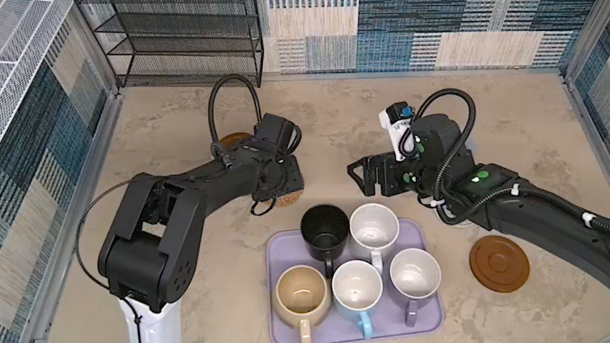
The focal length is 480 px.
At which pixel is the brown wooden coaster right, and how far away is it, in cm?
(501, 264), 90.2 cm
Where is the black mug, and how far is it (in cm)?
(325, 232), 93.1 cm
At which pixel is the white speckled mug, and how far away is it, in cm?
(374, 227), 93.9 cm
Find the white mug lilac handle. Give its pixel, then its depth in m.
(414, 274), 0.881 m
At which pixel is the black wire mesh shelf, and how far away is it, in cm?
(162, 15), 112.1 cm
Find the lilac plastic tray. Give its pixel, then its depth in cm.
(358, 283), 83.3 cm
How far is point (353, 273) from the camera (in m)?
0.811
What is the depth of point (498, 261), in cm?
90.6
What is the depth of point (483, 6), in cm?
112.1
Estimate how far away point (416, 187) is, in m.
0.739
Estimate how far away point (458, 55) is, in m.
1.236
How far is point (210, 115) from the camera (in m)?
0.846
